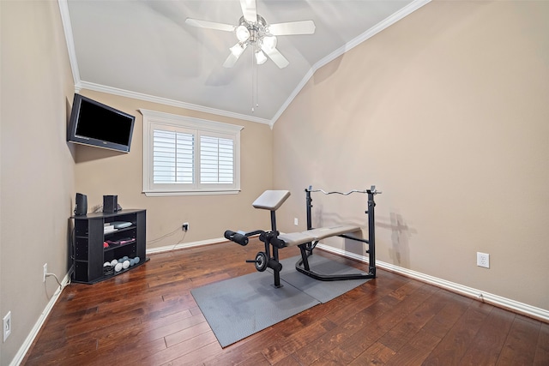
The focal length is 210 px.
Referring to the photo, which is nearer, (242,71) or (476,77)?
(476,77)

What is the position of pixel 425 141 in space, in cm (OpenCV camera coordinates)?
(159, -44, 227)

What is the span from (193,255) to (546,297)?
3572 millimetres

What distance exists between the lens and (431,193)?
7.29ft

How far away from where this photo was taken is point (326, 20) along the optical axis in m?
2.60

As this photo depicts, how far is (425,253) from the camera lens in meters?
2.26

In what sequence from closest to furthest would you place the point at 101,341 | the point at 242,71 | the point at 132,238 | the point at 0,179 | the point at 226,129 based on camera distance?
the point at 0,179 < the point at 101,341 < the point at 132,238 < the point at 242,71 < the point at 226,129

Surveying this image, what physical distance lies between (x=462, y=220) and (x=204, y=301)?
8.18ft

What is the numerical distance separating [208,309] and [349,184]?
225 centimetres

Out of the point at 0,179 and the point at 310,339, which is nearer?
the point at 0,179

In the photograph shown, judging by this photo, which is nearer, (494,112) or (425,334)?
(425,334)

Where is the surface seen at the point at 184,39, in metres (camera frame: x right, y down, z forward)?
(-1.11, -1.75, 2.62)

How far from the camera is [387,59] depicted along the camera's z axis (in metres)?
2.55

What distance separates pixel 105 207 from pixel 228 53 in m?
2.54

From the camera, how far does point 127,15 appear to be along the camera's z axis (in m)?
2.25

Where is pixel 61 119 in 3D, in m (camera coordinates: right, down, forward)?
(-2.03, -0.60, 2.04)

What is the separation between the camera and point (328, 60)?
127 inches

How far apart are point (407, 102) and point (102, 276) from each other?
3826mm

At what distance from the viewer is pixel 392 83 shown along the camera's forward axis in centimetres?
251

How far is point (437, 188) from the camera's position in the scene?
2.18 metres

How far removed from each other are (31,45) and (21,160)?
75 centimetres

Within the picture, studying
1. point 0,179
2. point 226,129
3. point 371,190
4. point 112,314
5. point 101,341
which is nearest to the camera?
point 0,179

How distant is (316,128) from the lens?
348 centimetres
